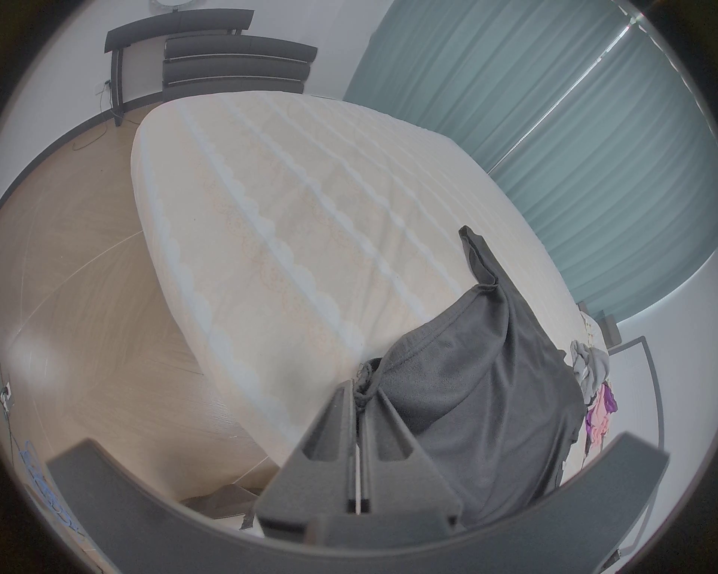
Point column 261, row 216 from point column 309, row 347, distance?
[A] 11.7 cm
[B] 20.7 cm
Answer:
A
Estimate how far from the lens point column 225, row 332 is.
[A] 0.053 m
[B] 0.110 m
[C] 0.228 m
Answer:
B
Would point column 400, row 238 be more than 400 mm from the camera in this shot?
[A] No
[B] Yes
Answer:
A
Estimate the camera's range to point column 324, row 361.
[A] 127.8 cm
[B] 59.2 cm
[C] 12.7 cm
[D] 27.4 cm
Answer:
C
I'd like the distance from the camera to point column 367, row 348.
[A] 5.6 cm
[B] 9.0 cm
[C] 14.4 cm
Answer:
C
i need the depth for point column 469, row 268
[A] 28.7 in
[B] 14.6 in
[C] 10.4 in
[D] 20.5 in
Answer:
C
